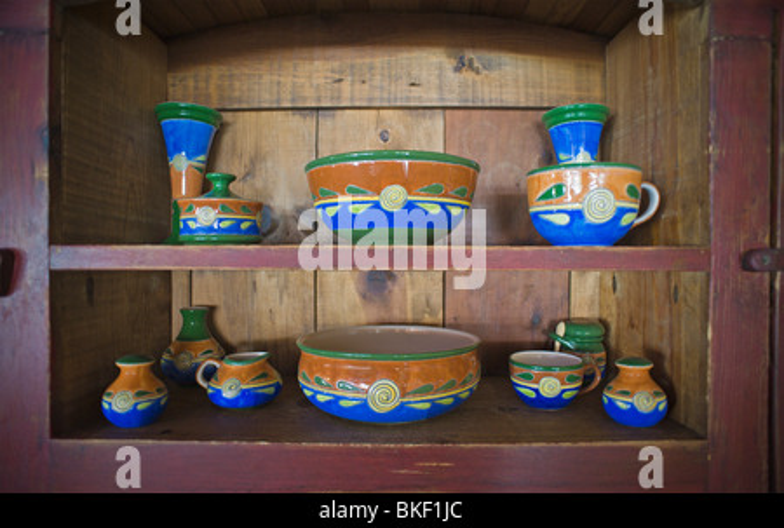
1. If you measured the longest edge of the ceramic cup with handle @ (549, 377) and of the large ceramic bowl @ (389, 372), which would be greater?
the large ceramic bowl
2. From the blue and orange vase @ (187, 148), how far is the large ceramic bowl @ (389, 372) in mm?
approximately 472 millimetres
3. Which is farther from the spot the photo was taken from, the wood plank @ (431, 260) or the ceramic cup with handle @ (549, 377)?
the ceramic cup with handle
